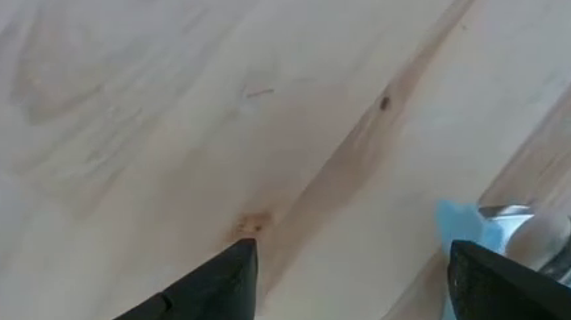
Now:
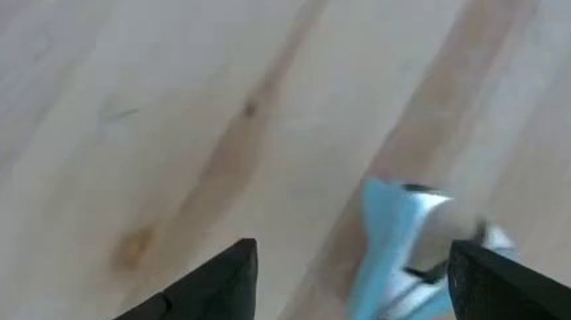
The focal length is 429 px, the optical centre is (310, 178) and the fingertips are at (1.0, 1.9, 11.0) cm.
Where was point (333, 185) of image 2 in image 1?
[454, 194]
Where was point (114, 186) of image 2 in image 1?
[240, 164]
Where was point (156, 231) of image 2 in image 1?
[274, 215]
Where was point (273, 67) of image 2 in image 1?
[414, 62]
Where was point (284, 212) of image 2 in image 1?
[399, 216]
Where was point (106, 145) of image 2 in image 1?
[239, 122]
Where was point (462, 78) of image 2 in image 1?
out of view
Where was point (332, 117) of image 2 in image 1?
[465, 123]
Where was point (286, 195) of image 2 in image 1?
[405, 198]
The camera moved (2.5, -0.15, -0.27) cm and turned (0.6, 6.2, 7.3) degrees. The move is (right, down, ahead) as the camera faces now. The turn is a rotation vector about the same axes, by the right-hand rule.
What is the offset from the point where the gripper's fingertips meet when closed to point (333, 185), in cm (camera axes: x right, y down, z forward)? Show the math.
Same point in image 1: (454, 194)
Lens distortion: small
Without the rotation = (454, 194) rotated by (-0.6, -6.2, -7.3) degrees = (405, 183)
Parallax in x = 405 - 333 = 72 px
Pixels from centre = 405 - 310 = 95 px
Depth = (focal length * move right - pixels from centre * move ahead) / parallax = (429 * 2.5 - 95 * (-0.27)) / 72 = (1072.5 - (-25.65)) / 72 = 1098.15 / 72 = 15.3 cm
Right of the camera = (x - centre x) * depth / focal length = (333 - 310) * 15.3 / 429 = 0.8 cm
Down from the camera = (y - centre y) * depth / focal length = (185 - 178) * 15.3 / 429 = 0.2 cm
From the fingertips = (right, down, depth) - fingertips = (0.8, 0.2, 15.3) - (1.0, 1.9, 11.0) = (-0.2, -1.7, 4.3) cm
Between the fingers? no
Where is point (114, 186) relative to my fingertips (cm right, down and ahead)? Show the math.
Same point in image 1: (240, 164)
Lens distortion: small
Without the rotation = (240, 164) rotated by (-0.6, -6.2, -7.3) degrees = (190, 180)
Parallax in x = 190 - 114 = 76 px
Pixels from centre = 190 - 310 = -120 px
Depth = (focal length * move right - pixels from centre * move ahead) / parallax = (429 * 2.5 - (-120) * (-0.27)) / 76 = (1072.5 - 32.4) / 76 = 1040.1 / 76 = 13.7 cm
Right of the camera = (x - centre x) * depth / focal length = (114 - 310) * 13.7 / 429 = -6.3 cm
Down from the camera = (y - centre y) * depth / focal length = (186 - 178) * 13.7 / 429 = 0.3 cm
From the fingertips = (right, down, depth) - fingertips = (-6.3, 0.3, 13.7) - (1.0, 1.9, 11.0) = (-7.3, -1.6, 2.7) cm
Between the fingers? no
